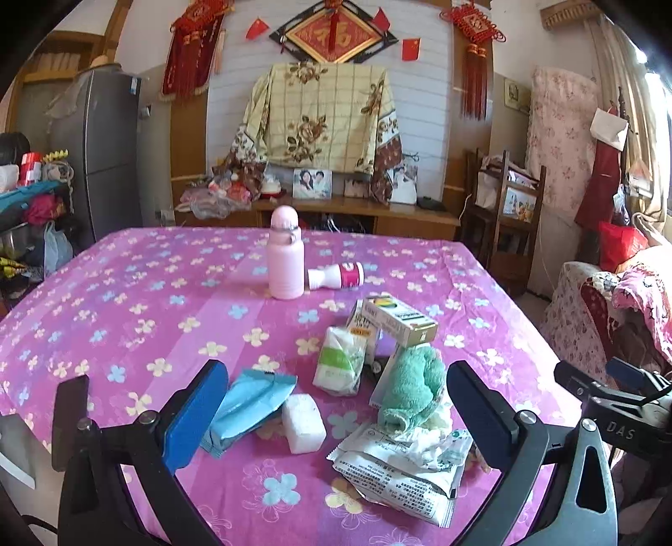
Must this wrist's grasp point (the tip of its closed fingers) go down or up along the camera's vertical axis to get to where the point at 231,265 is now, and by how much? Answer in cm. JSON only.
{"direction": "up", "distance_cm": 9.1}

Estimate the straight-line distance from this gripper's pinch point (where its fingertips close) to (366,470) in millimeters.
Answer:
145

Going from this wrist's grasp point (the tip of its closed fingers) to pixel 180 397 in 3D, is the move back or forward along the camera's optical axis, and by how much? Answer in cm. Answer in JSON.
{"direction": "back", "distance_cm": 5.5}

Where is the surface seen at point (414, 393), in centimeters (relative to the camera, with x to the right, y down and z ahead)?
(7.4, 9.8, 22.0)

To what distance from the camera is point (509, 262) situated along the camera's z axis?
1316mm

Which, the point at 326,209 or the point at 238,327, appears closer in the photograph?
the point at 238,327

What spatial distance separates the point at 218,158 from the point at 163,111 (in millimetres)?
714

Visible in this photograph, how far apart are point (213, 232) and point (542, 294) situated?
6.459 ft

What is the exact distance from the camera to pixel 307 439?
20.7cm

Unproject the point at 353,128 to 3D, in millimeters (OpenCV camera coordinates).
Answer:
(110, -989, 1375)

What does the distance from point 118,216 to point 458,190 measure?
2.406 metres

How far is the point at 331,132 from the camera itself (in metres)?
1.396

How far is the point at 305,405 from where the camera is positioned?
235 millimetres

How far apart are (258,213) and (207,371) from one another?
1.509 meters

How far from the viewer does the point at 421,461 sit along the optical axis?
0.176 metres

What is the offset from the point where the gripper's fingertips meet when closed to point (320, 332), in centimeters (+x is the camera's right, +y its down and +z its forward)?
(-2.2, 3.4, 26.9)

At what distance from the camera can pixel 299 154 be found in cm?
148.6

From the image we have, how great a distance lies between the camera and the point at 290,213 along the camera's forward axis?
417 millimetres

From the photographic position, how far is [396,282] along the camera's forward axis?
1.858 feet

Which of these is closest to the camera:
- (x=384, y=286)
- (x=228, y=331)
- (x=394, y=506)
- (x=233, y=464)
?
(x=394, y=506)

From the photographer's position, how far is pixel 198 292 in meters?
0.474

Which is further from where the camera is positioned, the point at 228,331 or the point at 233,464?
the point at 228,331

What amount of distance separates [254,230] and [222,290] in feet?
1.326

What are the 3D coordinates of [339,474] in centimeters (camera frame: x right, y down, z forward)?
(0.4, 18.2, 20.4)

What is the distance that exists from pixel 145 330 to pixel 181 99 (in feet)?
6.263

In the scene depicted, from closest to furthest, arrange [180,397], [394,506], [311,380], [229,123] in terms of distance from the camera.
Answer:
1. [180,397]
2. [394,506]
3. [311,380]
4. [229,123]
